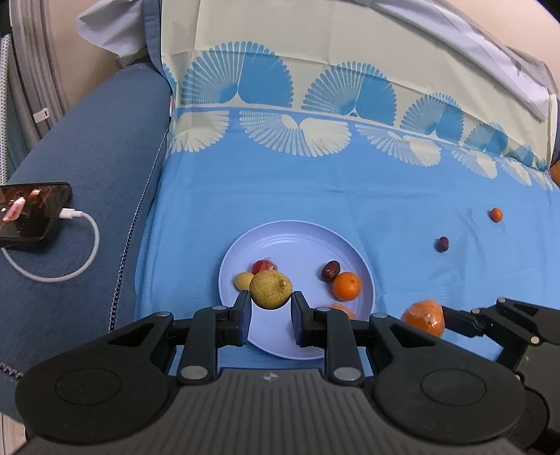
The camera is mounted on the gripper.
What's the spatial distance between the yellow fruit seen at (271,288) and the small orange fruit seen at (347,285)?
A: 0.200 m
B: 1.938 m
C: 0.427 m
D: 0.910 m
A
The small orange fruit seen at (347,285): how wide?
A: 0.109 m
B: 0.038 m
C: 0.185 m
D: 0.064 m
B
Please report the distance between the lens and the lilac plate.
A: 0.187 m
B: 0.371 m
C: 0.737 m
B
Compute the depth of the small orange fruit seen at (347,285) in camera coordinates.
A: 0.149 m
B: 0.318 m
B
